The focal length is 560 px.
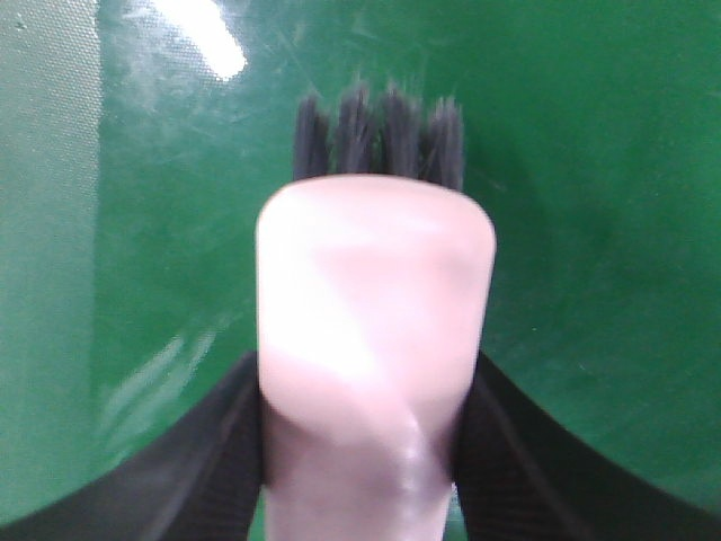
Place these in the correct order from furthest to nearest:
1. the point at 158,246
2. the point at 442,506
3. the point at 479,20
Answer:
the point at 158,246
the point at 479,20
the point at 442,506

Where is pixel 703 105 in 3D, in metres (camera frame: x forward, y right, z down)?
(0.184, 0.112, -0.048)

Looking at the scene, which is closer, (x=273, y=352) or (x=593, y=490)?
(x=593, y=490)

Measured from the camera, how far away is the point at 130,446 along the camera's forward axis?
231 millimetres

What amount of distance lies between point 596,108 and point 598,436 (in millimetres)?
131

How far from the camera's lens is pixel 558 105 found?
185 millimetres

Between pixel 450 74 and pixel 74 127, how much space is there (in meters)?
0.127

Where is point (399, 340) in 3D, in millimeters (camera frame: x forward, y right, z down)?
(99, 7, 16)

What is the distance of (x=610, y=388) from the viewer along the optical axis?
0.721 feet

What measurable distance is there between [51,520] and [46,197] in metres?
0.150

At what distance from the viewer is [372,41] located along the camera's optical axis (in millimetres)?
180

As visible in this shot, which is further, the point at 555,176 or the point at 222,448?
the point at 555,176

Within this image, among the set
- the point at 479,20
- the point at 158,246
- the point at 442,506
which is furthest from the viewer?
the point at 158,246

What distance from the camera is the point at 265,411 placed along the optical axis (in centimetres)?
11.3

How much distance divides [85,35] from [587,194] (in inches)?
6.87

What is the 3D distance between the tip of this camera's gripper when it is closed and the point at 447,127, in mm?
74

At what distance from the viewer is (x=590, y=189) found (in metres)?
0.194

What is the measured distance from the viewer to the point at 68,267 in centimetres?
20.6

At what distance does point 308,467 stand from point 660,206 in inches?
6.70

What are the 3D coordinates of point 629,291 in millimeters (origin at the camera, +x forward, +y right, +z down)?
(206, 98, 14)

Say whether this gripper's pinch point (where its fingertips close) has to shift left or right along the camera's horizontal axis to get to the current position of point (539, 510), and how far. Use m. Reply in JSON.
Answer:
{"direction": "right", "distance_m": 0.025}

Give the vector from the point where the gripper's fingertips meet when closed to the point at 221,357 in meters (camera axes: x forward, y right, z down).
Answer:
(0.098, -0.054, 0.011)

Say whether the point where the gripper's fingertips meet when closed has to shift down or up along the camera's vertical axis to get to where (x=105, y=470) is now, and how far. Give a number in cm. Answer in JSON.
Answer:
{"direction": "down", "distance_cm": 6.0}

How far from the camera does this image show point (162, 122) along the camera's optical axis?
18.8 centimetres

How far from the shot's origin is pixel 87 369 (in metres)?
0.220

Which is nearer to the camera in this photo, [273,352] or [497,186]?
[273,352]

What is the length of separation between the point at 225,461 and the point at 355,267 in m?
0.038
